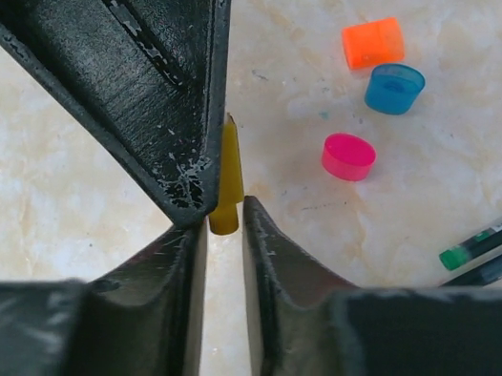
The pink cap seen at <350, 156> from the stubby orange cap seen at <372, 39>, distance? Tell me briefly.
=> Somewhere around 7.8 cm.
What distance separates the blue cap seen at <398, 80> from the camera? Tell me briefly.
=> Approximately 21.3 cm.
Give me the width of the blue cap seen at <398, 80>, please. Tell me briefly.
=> The blue cap seen at <398, 80>: about 2.5 cm.
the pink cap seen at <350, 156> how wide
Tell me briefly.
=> Somewhere near 2.5 cm.
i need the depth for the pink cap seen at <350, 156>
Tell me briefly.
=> It's roughly 20.3 cm from the lens.
